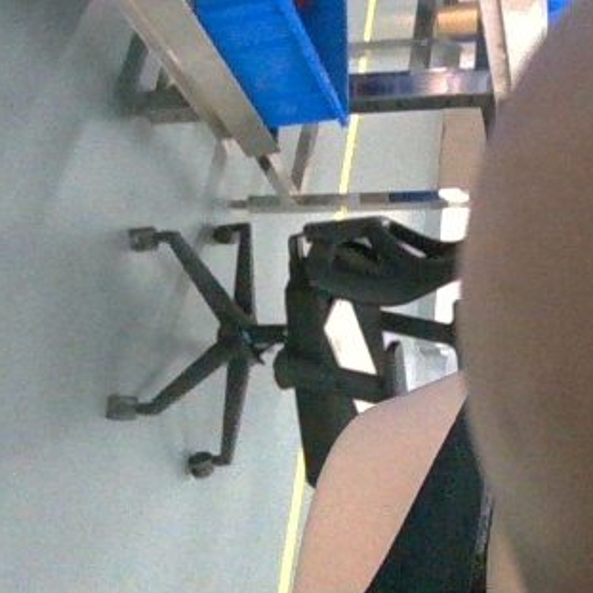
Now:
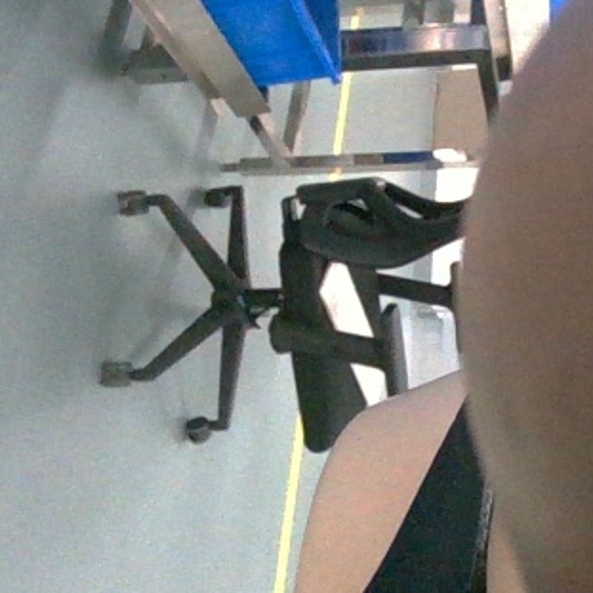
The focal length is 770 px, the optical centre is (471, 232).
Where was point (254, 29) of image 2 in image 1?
[266, 73]
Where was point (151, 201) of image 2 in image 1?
[162, 237]
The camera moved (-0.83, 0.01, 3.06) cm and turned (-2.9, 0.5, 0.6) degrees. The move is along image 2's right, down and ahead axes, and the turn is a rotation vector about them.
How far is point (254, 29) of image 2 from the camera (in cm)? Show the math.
Same point in image 1: (266, 73)
Lens distortion: small
Corrected for the turn = (266, 73) rotated by (2.9, -0.5, -0.6) degrees = (254, 34)
Disparity in y = 34 - 29 = 5 px, too small to triangulate
Estimated depth ≈ 124.6 cm
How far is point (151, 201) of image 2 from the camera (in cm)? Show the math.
Same point in image 1: (162, 237)
Lens distortion: small
Corrected for the turn = (162, 237) rotated by (2.9, -0.5, -0.6) degrees = (154, 201)
Disparity in x = 154 - 151 = 3 px, too small to triangulate
Estimated depth ≈ 168.7 cm
